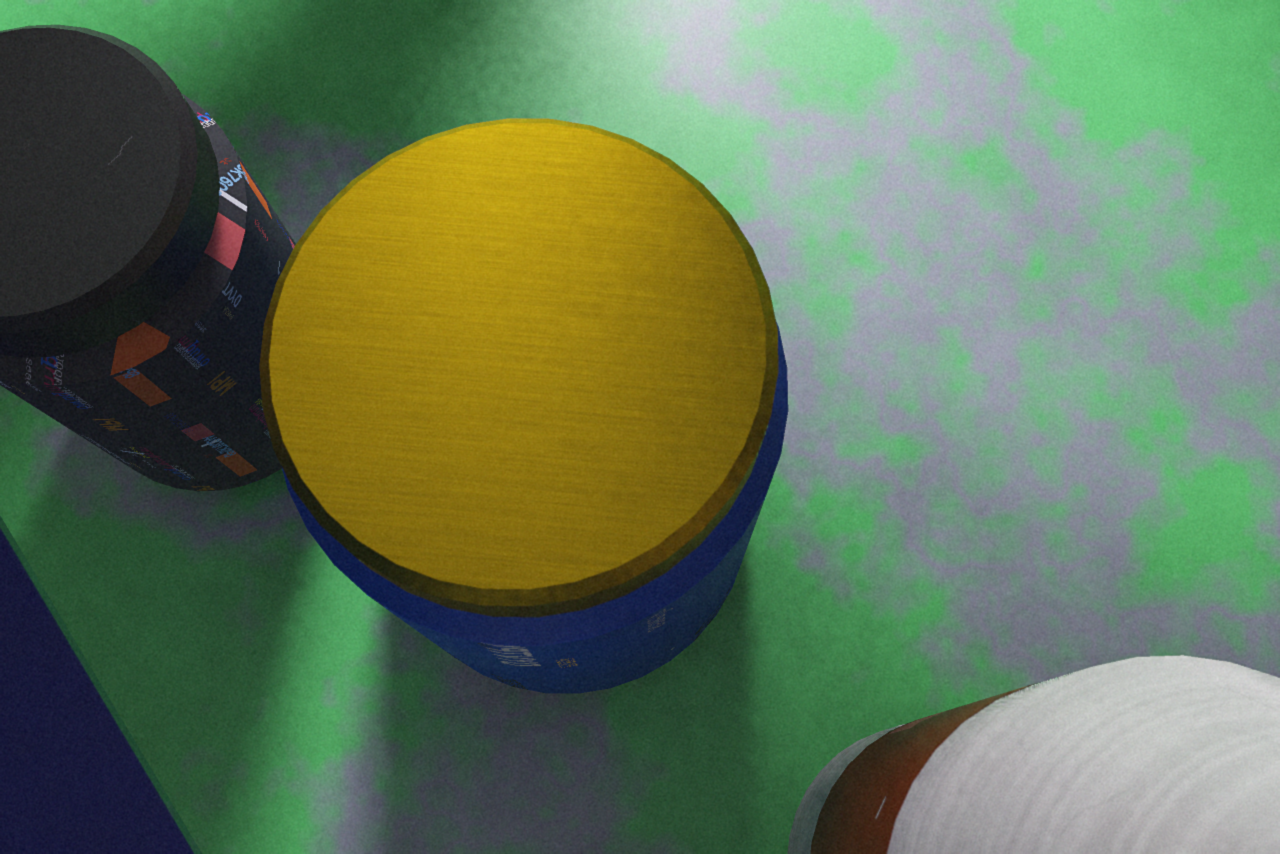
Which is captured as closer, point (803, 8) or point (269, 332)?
point (269, 332)

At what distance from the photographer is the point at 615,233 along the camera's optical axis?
183 millimetres

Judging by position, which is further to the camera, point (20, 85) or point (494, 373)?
point (20, 85)

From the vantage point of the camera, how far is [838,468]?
0.947 ft

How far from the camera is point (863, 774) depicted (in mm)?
203

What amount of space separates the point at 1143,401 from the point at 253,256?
20.3 centimetres

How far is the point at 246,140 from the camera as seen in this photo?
0.316m

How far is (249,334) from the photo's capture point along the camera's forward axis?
232 mm

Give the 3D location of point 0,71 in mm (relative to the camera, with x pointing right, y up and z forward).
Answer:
(-107, 59, 205)

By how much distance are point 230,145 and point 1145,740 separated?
18.1 centimetres

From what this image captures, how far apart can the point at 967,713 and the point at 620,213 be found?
0.087m

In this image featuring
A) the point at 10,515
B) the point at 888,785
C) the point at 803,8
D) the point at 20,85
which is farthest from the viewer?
the point at 803,8

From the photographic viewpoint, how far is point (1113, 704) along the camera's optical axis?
0.418 ft

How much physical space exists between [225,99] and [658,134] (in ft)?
0.369

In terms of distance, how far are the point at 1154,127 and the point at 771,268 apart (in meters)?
0.106

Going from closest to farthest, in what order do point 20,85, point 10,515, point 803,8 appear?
1. point 20,85
2. point 10,515
3. point 803,8

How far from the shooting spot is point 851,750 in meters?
0.251

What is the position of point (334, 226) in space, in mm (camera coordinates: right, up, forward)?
(-46, 30, 184)

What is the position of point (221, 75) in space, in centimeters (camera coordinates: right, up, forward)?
(-10.9, 9.2, 32.1)

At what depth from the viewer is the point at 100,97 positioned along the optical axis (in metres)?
0.204

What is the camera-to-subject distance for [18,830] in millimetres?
1022

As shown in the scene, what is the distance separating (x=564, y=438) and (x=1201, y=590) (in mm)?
177

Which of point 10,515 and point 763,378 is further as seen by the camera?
point 10,515
